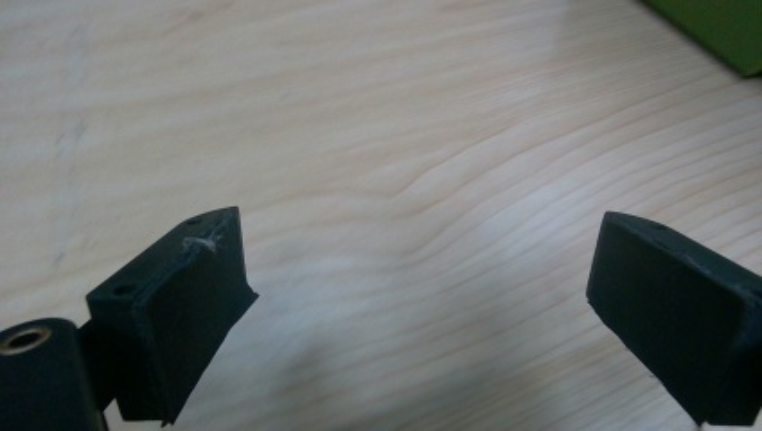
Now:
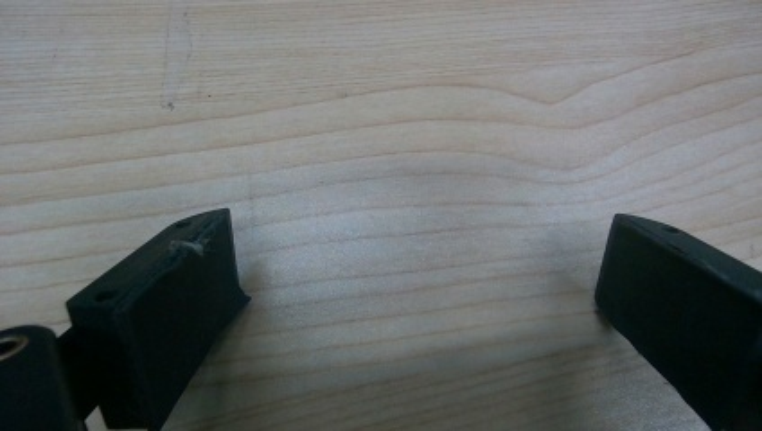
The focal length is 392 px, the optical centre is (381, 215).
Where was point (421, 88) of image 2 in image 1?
[283, 202]
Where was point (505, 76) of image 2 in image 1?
[354, 177]
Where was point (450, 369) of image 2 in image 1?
out of view
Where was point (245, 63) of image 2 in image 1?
[128, 207]
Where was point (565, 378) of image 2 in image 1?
out of view
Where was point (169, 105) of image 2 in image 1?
[59, 258]
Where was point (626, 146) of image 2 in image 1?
[456, 221]
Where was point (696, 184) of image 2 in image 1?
[514, 244]
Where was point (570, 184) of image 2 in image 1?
[411, 265]
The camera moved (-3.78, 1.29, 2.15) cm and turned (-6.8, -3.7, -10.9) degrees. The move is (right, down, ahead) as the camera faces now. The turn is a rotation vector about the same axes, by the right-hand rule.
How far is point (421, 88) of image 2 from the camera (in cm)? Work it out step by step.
Same point in image 1: (283, 202)
Lens distortion: small
With the camera's turn undone = (283, 202) rotated by (6.8, 3.7, 10.9) degrees = (317, 140)
Disparity in x = 317 - 421 = -104 px
Pixels from centre = 317 - 381 = -64 px
Depth = (focal length * move right - pixels from centre * move ahead) / disparity = (392 * (-3.78) - (-64) * 2.15) / (-104) = (-1481.76 - (-137.6)) / (-104) = -1344.16 / (-104) = 12.9 cm
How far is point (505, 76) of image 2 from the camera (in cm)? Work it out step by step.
Same point in image 1: (354, 177)
Lens distortion: small
With the camera's turn undone = (354, 177) rotated by (6.8, 3.7, 10.9) degrees = (391, 128)
Disparity in x = 391 - 505 = -114 px
Pixels from centre = 391 - 381 = 10 px
Depth = (focal length * move right - pixels from centre * move ahead) / disparity = (392 * (-3.78) - 10 * 2.15) / (-114) = (-1481.76 - 21.5) / (-114) = -1503.26 / (-114) = 13.2 cm
